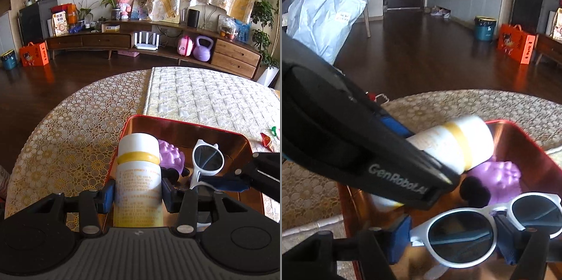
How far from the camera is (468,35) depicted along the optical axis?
2791mm

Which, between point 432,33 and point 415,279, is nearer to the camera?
point 415,279

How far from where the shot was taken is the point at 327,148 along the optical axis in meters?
0.067

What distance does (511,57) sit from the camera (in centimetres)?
212.8

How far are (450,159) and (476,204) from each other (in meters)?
0.057

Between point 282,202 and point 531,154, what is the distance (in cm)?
27.6

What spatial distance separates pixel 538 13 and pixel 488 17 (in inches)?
33.47

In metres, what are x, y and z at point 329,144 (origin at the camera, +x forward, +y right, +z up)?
(0.067, -0.028, -0.001)

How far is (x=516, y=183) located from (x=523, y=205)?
4.1 cm

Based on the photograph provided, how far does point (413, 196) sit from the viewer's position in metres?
0.098

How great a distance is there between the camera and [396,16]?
4032mm

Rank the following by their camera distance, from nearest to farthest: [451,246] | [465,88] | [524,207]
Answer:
1. [451,246]
2. [524,207]
3. [465,88]

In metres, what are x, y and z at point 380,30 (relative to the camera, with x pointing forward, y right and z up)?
(3.076, -0.631, 1.590)

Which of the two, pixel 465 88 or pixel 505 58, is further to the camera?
pixel 505 58

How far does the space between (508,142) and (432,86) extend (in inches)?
54.63

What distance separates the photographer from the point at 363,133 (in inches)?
2.83

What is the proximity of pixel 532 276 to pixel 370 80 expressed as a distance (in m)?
1.745

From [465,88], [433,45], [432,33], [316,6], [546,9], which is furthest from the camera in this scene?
[432,33]

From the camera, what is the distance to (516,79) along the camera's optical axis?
1717mm

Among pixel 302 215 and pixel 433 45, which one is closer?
pixel 302 215

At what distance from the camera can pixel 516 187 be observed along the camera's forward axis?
0.181 m

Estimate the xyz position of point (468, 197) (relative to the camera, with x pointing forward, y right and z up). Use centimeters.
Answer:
(19.9, 4.1, -5.1)

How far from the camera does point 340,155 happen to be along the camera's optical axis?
71 mm
